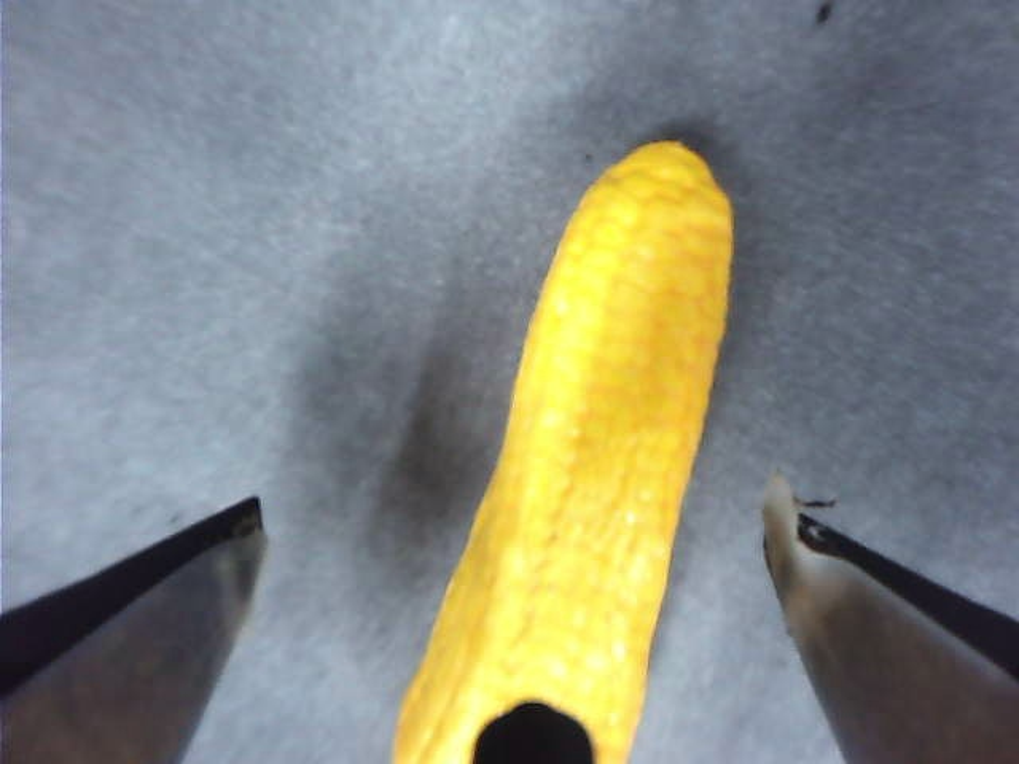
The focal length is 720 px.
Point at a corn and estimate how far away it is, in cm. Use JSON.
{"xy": [621, 397], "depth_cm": 11.7}
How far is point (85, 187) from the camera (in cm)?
14.7
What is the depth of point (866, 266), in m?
0.153
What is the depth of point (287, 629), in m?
0.156
